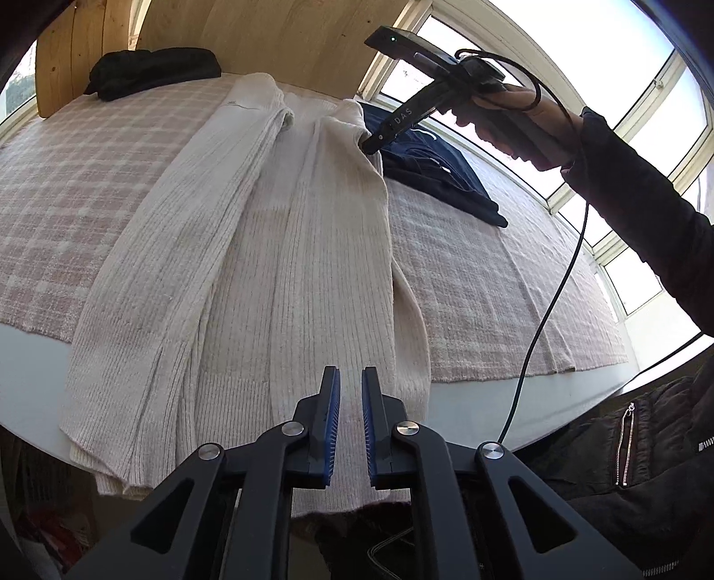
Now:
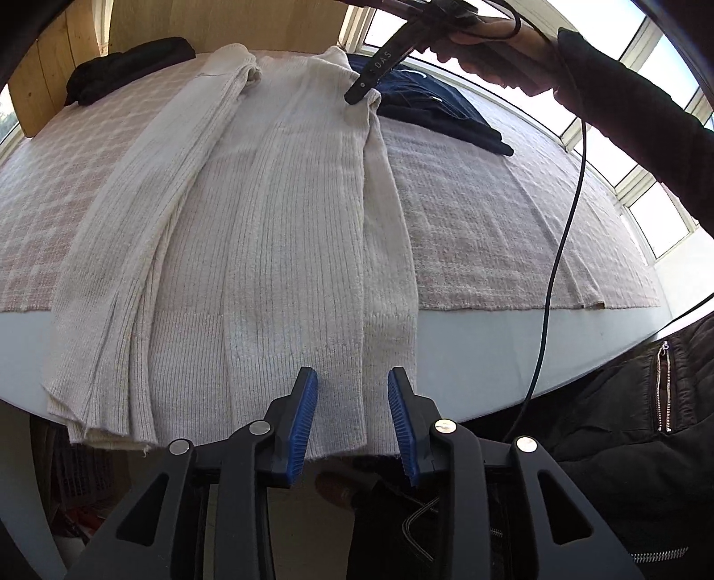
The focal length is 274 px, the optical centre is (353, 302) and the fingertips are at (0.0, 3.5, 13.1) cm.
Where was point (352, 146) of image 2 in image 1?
[379, 217]
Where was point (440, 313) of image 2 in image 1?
[444, 385]
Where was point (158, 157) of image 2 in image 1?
[196, 199]
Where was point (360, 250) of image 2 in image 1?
[393, 334]
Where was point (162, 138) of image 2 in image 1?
[198, 175]
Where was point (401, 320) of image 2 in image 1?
[419, 394]
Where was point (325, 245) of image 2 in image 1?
[362, 326]
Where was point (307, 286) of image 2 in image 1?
[347, 365]
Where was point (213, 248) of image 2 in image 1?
[256, 315]
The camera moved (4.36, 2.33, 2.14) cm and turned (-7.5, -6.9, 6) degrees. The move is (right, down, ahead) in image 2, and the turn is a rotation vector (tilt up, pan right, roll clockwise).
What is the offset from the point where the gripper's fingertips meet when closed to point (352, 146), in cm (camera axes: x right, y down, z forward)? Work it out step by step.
In image 1: (379, 217)
Lens distortion: large, but it mostly cancels out here
Corrected for the turn = (379, 217) rotated by (7.5, 6.9, -6) degrees = (403, 170)
Disparity in x = 403 − 352 = 51 px
Pixels from centre = 403 − 353 = 50 px
Depth = (focal length × move right − pixels from centre × move ahead) ÷ disparity = (274 × 4.36 − 50 × 2.14) ÷ 51 = (1194.64 − 107) ÷ 51 = 1087.64 ÷ 51 = 21.3 cm
Right of the camera ≈ 0.0 cm
Down from the camera ≈ -13.7 cm
Offset = (right, down, depth) − fingertips = (0.0, -13.7, 21.3) − (0.0, 3.5, 13.1) = (0.0, -17.2, 8.2) cm
Would closing now pinch that exact spot? no
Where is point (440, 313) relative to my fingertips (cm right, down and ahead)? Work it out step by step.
In image 1: (444, 385)
Lens distortion: too large to triangulate
Depth by eye ≈ 17.9 cm
Right of the camera ≈ 5.9 cm
Down from the camera ≈ 0.8 cm
Offset = (right, down, depth) − fingertips = (5.9, 0.8, 17.9) − (0.0, 3.5, 13.1) = (5.9, -2.7, 4.8) cm
Would closing now pinch that exact spot? no
